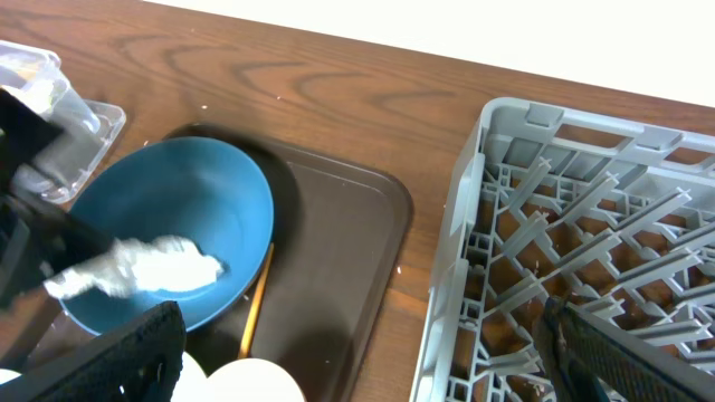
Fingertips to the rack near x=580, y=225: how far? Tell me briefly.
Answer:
350mm away.
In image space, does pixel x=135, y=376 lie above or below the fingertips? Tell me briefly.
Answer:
Pixel x=135, y=376 appears below the fingertips in the image.
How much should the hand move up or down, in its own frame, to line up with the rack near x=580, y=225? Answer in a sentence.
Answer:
It's 102mm down.
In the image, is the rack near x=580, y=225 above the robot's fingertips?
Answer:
Yes.
